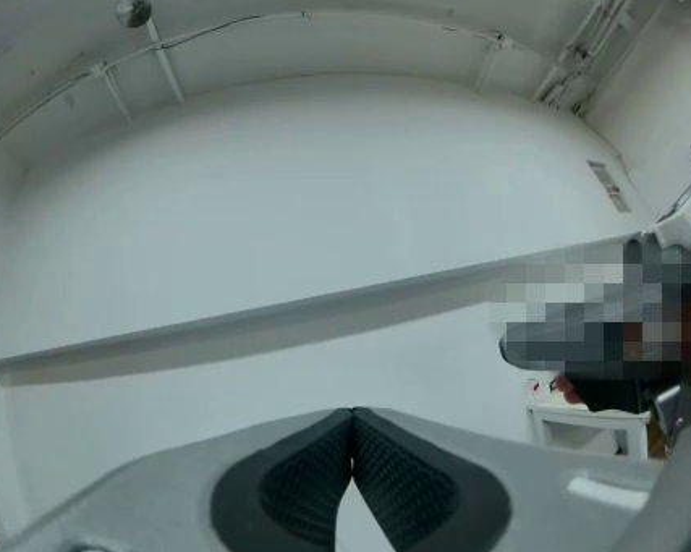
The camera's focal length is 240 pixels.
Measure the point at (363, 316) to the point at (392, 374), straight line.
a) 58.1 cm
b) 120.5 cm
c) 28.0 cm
c
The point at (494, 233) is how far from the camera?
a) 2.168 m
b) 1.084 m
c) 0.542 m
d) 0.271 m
b
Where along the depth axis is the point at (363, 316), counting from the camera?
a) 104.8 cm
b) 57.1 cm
a
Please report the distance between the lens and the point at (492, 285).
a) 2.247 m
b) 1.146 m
b
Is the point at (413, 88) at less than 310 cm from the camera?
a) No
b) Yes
b
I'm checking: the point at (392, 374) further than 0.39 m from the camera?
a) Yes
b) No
a
